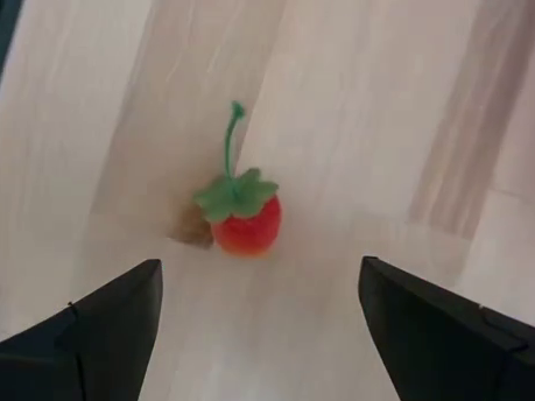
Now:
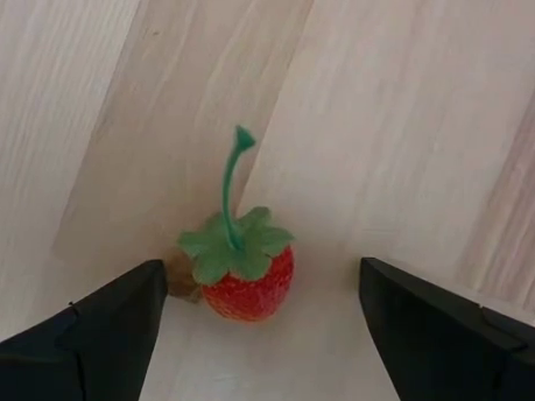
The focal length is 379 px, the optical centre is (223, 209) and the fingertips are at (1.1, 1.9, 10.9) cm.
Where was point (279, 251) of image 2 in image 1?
[269, 199]
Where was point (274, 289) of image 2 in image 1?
[267, 228]
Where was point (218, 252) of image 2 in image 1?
[222, 201]
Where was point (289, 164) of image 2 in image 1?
[274, 136]
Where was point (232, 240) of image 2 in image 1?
[233, 191]
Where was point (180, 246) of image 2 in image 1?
[193, 200]
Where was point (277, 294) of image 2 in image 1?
[271, 232]
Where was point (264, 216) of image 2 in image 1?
[256, 174]
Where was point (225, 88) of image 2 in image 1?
[220, 75]
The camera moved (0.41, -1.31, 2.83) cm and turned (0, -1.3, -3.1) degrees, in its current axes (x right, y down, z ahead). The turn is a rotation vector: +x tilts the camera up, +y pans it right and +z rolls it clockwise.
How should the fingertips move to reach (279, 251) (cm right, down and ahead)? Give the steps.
Same point in image 1: (269, 199)
Lens distortion: small
Corrected for the turn = (269, 199) rotated by (0, 1.3, 3.1) degrees = (278, 202)
Shift in y = 202 - 251 = -49 px
Pixels from centre = 202 - 209 = -7 px
Depth = (focal length · move down - pixels from centre · move ahead) / shift = (379 · (-1.31) - (-7) · 2.83) / (-49) = (-496.49 - (-19.81)) / (-49) = -476.68 / (-49) = 9.7 cm
Right of the camera = (x - centre x) · depth / focal length = (279 - 223) · 9.7 / 379 = 1.4 cm
Down from the camera = (y - centre y) · depth / focal length = (251 - 209) · 9.7 / 379 = 1.1 cm
From the fingertips = (right, down, depth) - fingertips = (1.4, 1.1, 9.7) - (1.1, 1.9, 10.9) = (0.3, -0.8, -1.2) cm
Between the fingers? maybe
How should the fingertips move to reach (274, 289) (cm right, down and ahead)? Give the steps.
Same point in image 1: (267, 228)
Lens distortion: small
Corrected for the turn = (267, 228) rotated by (0, 1.3, 3.1) degrees = (275, 231)
Shift in y = 231 - 289 = -58 px
Pixels from centre = 231 - 209 = 22 px
Depth = (focal length · move down - pixels from centre · move ahead) / shift = (379 · (-1.31) - 22 · 2.83) / (-58) = (-496.49 - 62.26) / (-58) = -558.75 / (-58) = 9.6 cm
Right of the camera = (x - centre x) · depth / focal length = (274 - 223) · 9.6 / 379 = 1.3 cm
Down from the camera = (y - centre y) · depth / focal length = (289 - 209) · 9.6 / 379 = 2.0 cm
From the fingertips = (right, down, depth) - fingertips = (1.3, 2.0, 9.6) - (1.1, 1.9, 10.9) = (0.2, 0.1, -1.3) cm
Between the fingers? yes
